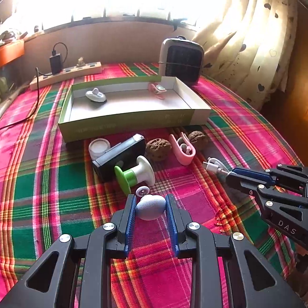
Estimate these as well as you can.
**Which is farther from the spot the photo was taken from, the pale egg-shaped ball at (150, 209) or the box at (131, 125)?**
box

**what's the gap in depth from the plaid worktop at (31, 189) to the pink watch at (157, 89)
(Unit: inches) A rough figure will do. Just the number.**
6

**Is the distance from the camera to the spot at pixel (171, 80) smaller than the distance from the camera to the spot at pixel (72, 110)?**
no

**How far away from the viewer does the spot at pixel (188, 176) sit in inches? A rough figure will do. Just the number.**
7

**If you measured straight from the pale egg-shaped ball at (150, 209) to the pink watch at (157, 89) with a ruler, what would you get in inches? A rough figure will do. Just the number.**
10

**For this image, determine the depth of the spot at pixel (52, 221). (Unit: inches) A rough figure will do. Just the number.**
4

**Report the depth value at the spot at pixel (130, 45). (Unit: inches) A rough figure will do. Just the number.**
19

**From the camera, how far is the spot at pixel (60, 193) in inches? A rough figure will do. Just the number.**
5

